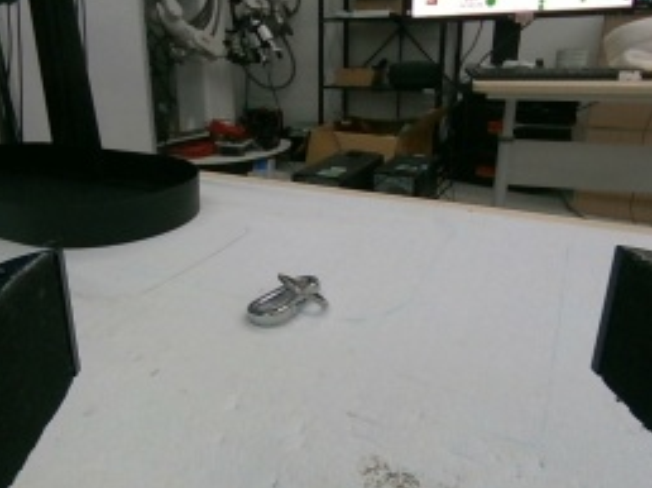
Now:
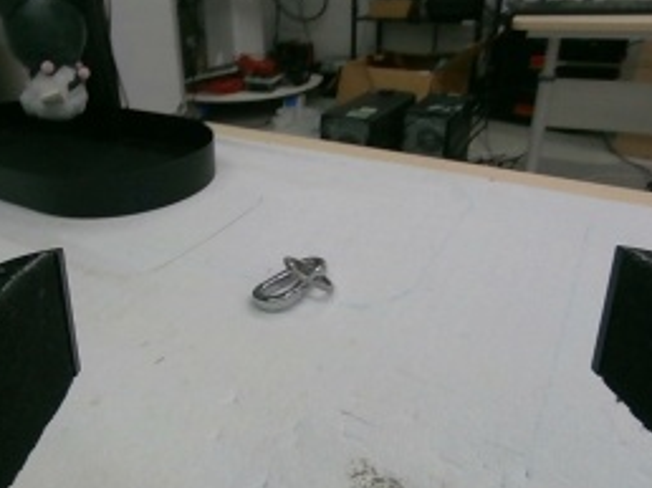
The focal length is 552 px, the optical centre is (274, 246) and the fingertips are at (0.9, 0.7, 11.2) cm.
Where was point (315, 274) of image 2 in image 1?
[309, 291]
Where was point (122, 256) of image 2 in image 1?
[110, 281]
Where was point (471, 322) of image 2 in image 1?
[467, 331]
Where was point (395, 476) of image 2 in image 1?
[409, 471]
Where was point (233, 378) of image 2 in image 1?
[233, 386]
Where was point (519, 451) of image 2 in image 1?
[530, 444]
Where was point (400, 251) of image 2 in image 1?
[390, 271]
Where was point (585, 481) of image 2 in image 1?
[599, 468]
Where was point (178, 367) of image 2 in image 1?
[174, 378]
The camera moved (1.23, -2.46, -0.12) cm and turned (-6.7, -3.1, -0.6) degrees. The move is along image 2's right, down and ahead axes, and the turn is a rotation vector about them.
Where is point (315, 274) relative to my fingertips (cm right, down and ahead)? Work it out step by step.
In image 1: (309, 291)
Lens distortion: small
Without the rotation = (309, 291) rotated by (6.7, 3.1, 0.6) degrees = (339, 227)
Disparity in y = 227 - 274 = -47 px
Pixels from centre = 227 - 246 = -19 px
Depth = (focal length * move down - pixels from centre * move ahead) / disparity = (552 * (-2.46) - (-19) * (-0.12)) / (-47) = (-1357.92 - 2.28) / (-47) = -1360.2 / (-47) = 28.9 cm
Right of the camera = (x - centre x) * depth / focal length = (315 - 274) * 28.9 / 552 = 2.1 cm
Down from the camera = (y - centre y) * depth / focal length = (274 - 246) * 28.9 / 552 = 1.5 cm
Offset = (right, down, depth) - fingertips = (2.1, 1.5, 28.9) - (0.9, 0.7, 11.2) = (1.2, 0.8, 17.7) cm
Between the fingers? no
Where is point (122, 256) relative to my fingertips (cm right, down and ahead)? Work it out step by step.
In image 1: (110, 281)
Lens distortion: small
Without the rotation = (110, 281) rotated by (6.7, 3.1, 0.6) degrees = (142, 215)
Disparity in y = 215 - 256 = -41 px
Pixels from centre = 215 - 246 = -31 px
Depth = (focal length * move down - pixels from centre * move ahead) / disparity = (552 * (-2.46) - (-31) * (-0.12)) / (-41) = (-1357.92 - 3.72) / (-41) = -1361.64 / (-41) = 33.2 cm
Right of the camera = (x - centre x) * depth / focal length = (122 - 274) * 33.2 / 552 = -9.1 cm
Down from the camera = (y - centre y) * depth / focal length = (256 - 246) * 33.2 / 552 = 0.6 cm
Offset = (right, down, depth) - fingertips = (-9.1, 0.6, 33.2) - (0.9, 0.7, 11.2) = (-10.0, -0.1, 22.0) cm
Between the fingers? no
